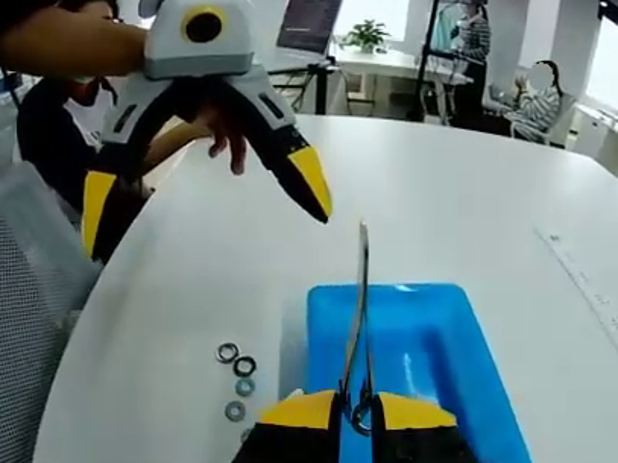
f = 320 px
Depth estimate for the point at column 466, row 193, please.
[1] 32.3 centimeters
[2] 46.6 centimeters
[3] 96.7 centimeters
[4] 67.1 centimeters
[2] 46.6 centimeters
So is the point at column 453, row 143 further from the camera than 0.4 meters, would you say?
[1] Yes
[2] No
[1] Yes
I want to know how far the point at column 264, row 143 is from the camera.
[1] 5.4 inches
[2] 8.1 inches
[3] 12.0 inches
[2] 8.1 inches
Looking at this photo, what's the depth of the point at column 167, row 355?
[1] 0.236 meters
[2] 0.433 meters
[1] 0.236 meters
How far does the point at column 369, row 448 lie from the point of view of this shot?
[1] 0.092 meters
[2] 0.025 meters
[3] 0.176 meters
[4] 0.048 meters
[3] 0.176 meters
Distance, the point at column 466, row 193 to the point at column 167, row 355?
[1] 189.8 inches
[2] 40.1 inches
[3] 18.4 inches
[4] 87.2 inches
[3] 18.4 inches
